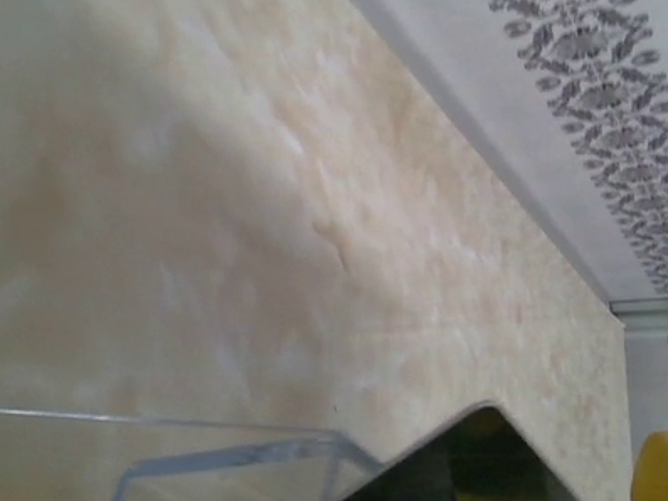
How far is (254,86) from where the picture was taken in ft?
0.742

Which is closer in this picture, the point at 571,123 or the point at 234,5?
the point at 234,5

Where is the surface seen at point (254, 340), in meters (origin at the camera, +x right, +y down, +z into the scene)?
(-0.025, 0.029, 0.213)

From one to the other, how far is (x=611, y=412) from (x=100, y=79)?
616 mm

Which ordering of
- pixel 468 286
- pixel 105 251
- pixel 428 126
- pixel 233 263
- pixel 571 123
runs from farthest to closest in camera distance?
pixel 571 123 → pixel 468 286 → pixel 428 126 → pixel 233 263 → pixel 105 251

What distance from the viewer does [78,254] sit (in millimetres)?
159

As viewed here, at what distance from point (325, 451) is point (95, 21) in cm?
16.1

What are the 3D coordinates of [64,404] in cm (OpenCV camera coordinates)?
(-6.2, 3.6, 15.2)

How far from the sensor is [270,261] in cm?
22.3

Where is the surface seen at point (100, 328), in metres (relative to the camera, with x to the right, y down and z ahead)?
(-0.058, 0.019, 0.162)

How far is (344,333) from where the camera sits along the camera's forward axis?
259 mm

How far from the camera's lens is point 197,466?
0.611 ft

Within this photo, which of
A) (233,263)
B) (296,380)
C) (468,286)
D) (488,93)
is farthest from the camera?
(488,93)

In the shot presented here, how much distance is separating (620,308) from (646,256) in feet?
0.530

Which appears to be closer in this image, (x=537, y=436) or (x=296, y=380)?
(x=296, y=380)

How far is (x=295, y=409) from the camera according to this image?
0.227 meters

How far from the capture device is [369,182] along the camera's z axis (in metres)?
0.288

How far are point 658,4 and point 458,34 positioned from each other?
0.101m

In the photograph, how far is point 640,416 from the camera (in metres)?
0.786

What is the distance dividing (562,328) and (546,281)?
48mm

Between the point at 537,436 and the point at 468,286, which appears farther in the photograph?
the point at 537,436

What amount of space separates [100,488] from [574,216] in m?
0.510

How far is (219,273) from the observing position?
20.1 cm
